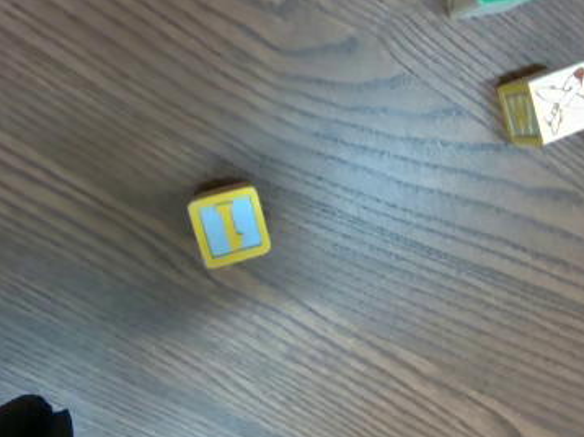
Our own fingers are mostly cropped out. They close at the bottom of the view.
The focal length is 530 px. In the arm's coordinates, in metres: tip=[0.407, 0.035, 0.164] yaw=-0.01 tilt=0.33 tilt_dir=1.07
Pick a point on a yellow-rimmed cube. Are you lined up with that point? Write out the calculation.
Yellow-rimmed cube: pixel (225, 214)
Spot straight below the gripper: (255, 254)
Gap right in the picture: about -0.014 m
Gap up in the picture: about 0.023 m
Picture right, in the arm's axes = (cos(yaw), sin(yaw)) = (cos(-0.01), sin(-0.01)) = (1.000, -0.010)
Picture up, in the arm's axes = (-sin(yaw), cos(yaw)) = (0.010, 1.000)
Move = gap right * picture right + gap up * picture up = -0.014 * (1.000, -0.010) + 0.023 * (0.010, 1.000) = (-0.014, 0.023) m
Target = tip + move = (0.407, 0.035) + (-0.014, 0.023) = (0.393, 0.058) m
Length of the move = sqrt((-0.014)^2 + 0.023^2) = 0.027 m
Lined up (within 0.02 m)? 0.027 >= 0.02, so no
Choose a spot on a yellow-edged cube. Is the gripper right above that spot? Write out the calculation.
Yellow-edged cube: pixel (548, 101)
Spot straight below the gripper: (255, 254)
Gap right in the picture: about 0.130 m
Gap up in the picture: about 0.073 m
Picture right, in the arm's axes = (cos(yaw), sin(yaw)) = (cos(-0.01), sin(-0.01)) = (1.000, -0.010)
Picture up, in the arm's axes = (-sin(yaw), cos(yaw)) = (0.010, 1.000)
Move = gap right * picture right + gap up * picture up = 0.130 * (1.000, -0.010) + 0.073 * (0.010, 1.000) = (0.131, 0.072) m
Target = tip + move = (0.407, 0.035) + (0.131, 0.072) = (0.538, 0.107) m
Length of the move = sqrt(0.131^2 + 0.072^2) = 0.149 m
Lined up (within 0.02 m)? 0.149 >= 0.02, so no
